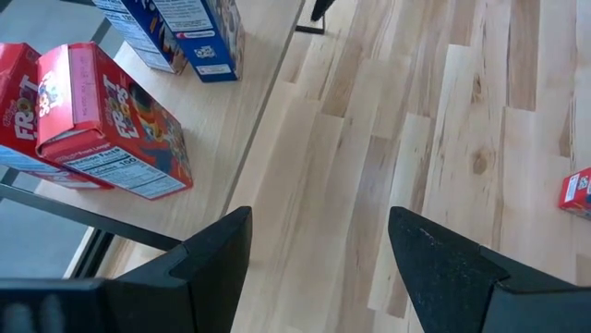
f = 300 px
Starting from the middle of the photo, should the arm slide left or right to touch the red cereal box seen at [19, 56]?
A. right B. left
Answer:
B. left
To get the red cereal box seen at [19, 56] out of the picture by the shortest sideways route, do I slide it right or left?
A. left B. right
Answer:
A. left
